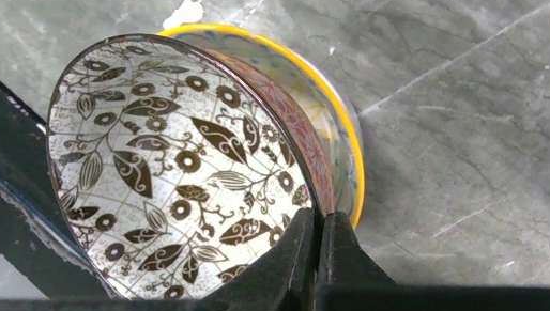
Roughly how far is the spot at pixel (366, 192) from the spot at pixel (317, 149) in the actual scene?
11.0cm.
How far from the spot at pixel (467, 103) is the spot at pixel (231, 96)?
11.7cm.
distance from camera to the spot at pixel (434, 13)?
21.7cm.
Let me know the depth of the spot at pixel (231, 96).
18.4cm.
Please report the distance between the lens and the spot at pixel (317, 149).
15.2cm.
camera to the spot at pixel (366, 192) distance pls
25.3cm.
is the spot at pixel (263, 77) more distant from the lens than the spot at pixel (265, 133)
No.
